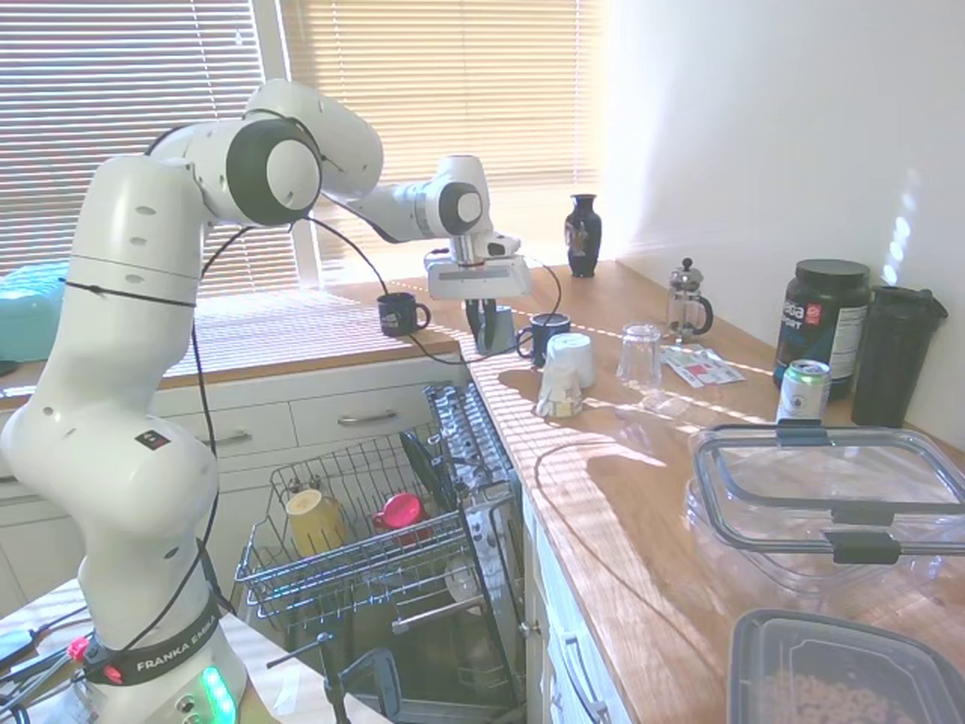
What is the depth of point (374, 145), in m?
0.752
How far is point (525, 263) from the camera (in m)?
1.057
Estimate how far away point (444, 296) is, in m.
1.119
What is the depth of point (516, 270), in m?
1.035
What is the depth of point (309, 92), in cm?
67.6
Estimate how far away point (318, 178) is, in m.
0.625
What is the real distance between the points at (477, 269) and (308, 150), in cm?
49.8
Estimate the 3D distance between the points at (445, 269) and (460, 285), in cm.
4.2
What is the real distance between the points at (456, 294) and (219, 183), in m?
0.568
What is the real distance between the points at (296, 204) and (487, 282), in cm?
51.0
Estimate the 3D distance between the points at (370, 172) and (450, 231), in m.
0.213
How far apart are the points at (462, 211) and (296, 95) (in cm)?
34.1
